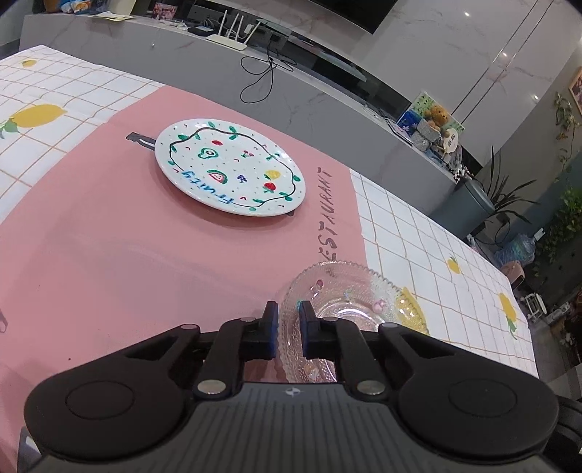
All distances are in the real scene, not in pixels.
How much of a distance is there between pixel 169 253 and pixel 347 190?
0.239 metres

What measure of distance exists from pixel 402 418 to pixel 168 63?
1474 millimetres

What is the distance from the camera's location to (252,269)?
0.192 m

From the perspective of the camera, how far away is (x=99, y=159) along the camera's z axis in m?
0.179

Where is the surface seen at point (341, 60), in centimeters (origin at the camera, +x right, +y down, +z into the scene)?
(27.4, -99.9, 122.1)

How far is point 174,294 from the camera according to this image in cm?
15.1

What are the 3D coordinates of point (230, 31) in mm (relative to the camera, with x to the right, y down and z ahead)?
(-311, -1081, 1046)

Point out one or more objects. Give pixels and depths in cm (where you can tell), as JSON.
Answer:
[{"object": "white plate", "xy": [230, 171], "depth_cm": 23.8}, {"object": "pink mat", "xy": [108, 233], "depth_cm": 15.0}, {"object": "long grey bench", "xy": [327, 98], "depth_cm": 114.1}, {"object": "clear glass bowl", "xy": [349, 295]}]

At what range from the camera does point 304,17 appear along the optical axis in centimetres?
103.8

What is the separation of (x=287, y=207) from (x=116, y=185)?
0.475 feet

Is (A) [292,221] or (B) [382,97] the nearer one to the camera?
(A) [292,221]

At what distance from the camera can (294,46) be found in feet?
3.857

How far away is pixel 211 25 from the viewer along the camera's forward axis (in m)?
1.039

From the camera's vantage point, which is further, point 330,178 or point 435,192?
point 435,192

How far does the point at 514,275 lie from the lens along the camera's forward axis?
1.533 meters

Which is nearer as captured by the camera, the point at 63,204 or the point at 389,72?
the point at 63,204

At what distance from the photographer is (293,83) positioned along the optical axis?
3.609 feet

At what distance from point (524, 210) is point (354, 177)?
7.437ft
